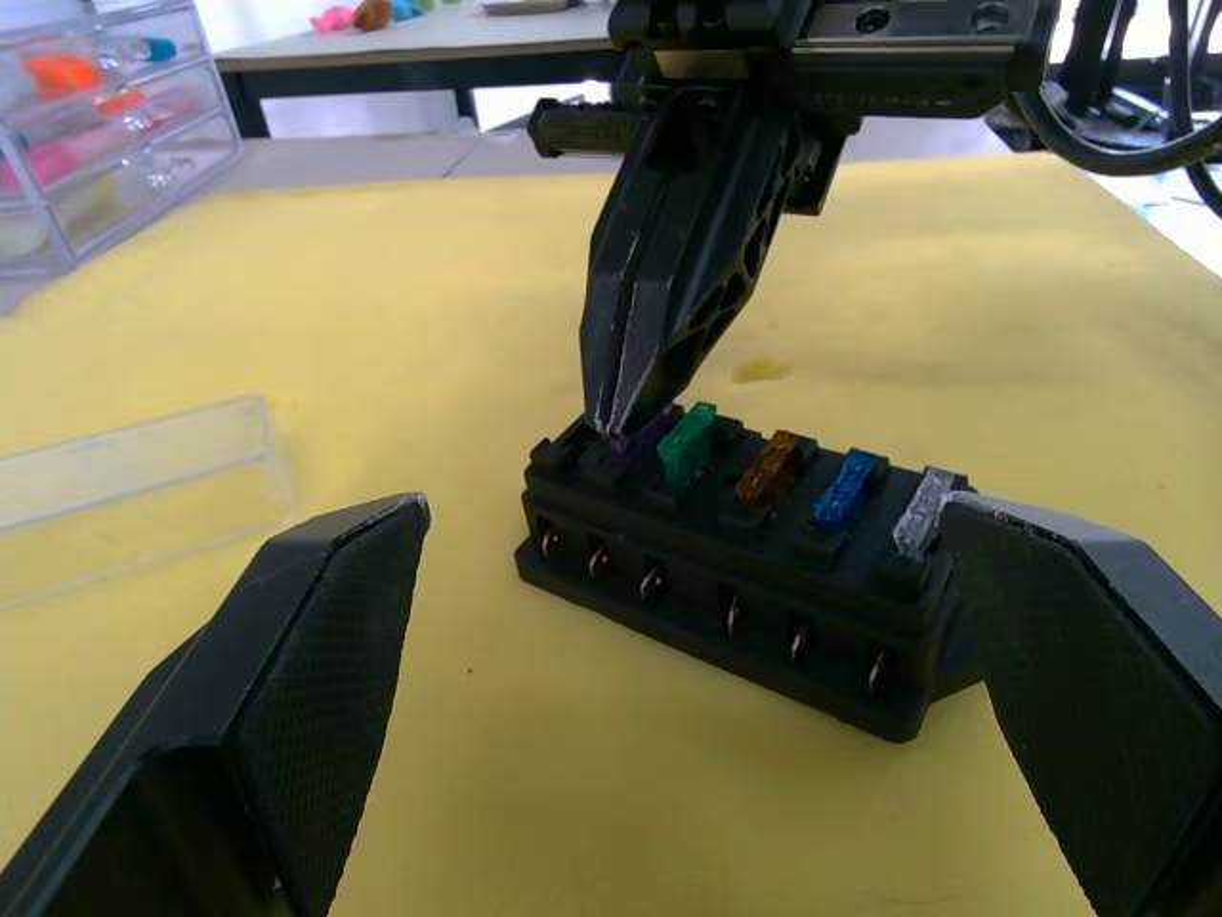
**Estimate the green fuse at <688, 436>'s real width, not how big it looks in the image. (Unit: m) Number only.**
0.010

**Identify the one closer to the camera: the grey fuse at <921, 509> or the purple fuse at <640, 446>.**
grey fuse

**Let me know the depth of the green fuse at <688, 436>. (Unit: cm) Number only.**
16.3

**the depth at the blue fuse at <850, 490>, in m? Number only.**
0.149

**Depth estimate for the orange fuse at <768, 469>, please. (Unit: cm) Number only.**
15.6

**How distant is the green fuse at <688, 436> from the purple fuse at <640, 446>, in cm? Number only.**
1.2

